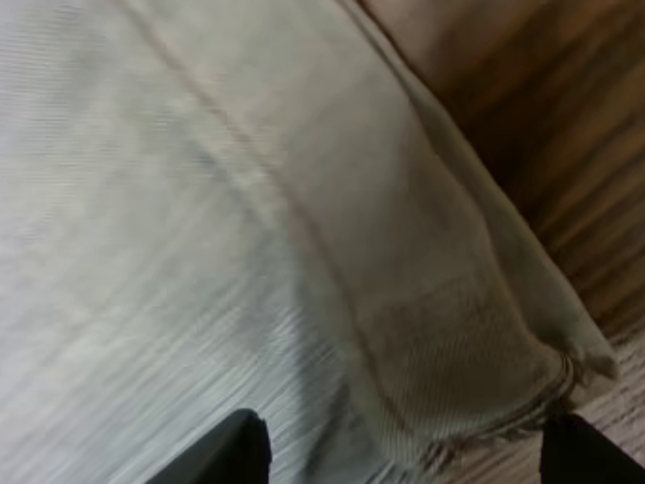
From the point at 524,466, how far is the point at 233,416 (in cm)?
5.8

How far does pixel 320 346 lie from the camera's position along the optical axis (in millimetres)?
113

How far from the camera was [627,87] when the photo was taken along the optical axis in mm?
86

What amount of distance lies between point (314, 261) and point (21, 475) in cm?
9.8

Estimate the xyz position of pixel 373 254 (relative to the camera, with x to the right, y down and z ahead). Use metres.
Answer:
(0.009, 0.002, 0.103)

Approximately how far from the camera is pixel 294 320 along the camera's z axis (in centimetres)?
11.4

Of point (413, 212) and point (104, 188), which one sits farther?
point (104, 188)

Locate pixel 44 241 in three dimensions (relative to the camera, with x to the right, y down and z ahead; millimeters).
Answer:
(-54, 0, 128)

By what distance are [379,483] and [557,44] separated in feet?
0.278

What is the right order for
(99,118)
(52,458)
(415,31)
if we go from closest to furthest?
(415,31), (99,118), (52,458)

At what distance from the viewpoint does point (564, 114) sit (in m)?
0.090

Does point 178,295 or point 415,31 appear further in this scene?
point 178,295

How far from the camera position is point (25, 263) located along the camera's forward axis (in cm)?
13.1

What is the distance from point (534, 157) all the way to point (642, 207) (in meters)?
0.019

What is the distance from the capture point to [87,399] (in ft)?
0.459

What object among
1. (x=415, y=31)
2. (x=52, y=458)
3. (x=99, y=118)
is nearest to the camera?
(x=415, y=31)

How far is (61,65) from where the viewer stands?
0.370 feet

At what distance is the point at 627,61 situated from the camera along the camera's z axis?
3.34 inches

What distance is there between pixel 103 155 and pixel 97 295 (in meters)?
0.029

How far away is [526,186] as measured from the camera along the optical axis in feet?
0.315

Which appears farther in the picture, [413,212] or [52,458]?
[52,458]

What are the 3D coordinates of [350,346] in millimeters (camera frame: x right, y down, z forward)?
(5, 19, 110)

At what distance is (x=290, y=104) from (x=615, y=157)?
0.171 feet
